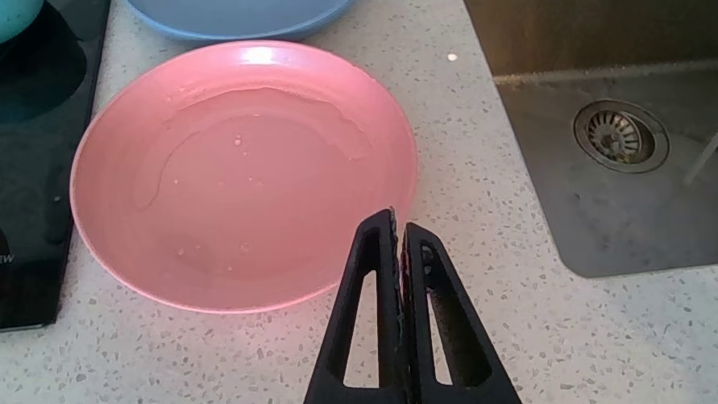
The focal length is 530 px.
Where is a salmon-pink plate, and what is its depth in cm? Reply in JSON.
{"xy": [246, 151], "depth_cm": 34.2}
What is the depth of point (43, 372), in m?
0.27
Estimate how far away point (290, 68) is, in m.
0.37
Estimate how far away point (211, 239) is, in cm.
30.4
